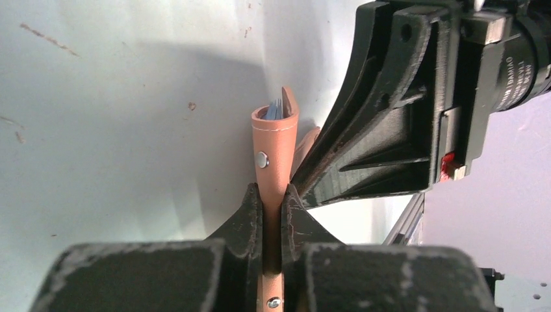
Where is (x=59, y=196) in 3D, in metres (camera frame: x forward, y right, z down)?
(0.096, -0.076, 0.014)

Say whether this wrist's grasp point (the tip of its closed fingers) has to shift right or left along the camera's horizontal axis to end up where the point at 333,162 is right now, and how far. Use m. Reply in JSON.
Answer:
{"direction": "right", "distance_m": 0.033}

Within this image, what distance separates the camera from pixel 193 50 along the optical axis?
13.3cm

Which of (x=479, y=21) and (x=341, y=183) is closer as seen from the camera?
(x=479, y=21)

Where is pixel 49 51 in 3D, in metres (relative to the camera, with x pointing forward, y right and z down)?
(0.090, -0.074, -0.034)

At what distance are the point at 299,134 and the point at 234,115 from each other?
0.226ft

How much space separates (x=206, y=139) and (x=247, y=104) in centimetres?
3.6

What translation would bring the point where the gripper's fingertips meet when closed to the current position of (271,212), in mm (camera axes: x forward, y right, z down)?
(-47, -1, 2)

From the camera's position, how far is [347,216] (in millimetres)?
301

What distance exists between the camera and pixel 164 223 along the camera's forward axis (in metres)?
0.129

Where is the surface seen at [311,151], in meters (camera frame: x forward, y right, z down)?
(0.177, 0.022, -0.004)

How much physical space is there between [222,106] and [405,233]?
508 mm

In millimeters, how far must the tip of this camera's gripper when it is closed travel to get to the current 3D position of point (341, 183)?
45

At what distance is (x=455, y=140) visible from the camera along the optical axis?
0.492ft

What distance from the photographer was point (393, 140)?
159 millimetres

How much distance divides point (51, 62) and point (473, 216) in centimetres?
82.3

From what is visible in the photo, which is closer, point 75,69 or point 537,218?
point 75,69

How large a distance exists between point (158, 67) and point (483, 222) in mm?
796

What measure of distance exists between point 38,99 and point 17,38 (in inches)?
0.72

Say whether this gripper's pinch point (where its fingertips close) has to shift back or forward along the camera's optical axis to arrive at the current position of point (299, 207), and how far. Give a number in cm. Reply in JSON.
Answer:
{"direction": "back", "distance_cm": 4.2}

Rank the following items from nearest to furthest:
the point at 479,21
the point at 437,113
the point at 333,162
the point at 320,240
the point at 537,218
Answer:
the point at 320,240 → the point at 479,21 → the point at 437,113 → the point at 333,162 → the point at 537,218

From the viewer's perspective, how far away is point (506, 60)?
0.452ft

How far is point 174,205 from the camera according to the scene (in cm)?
13.2

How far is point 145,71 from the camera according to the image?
0.115m

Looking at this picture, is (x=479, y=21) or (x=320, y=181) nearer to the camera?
(x=479, y=21)

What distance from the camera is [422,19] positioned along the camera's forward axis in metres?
0.115

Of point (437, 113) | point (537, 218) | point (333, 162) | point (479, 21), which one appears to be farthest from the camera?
point (537, 218)
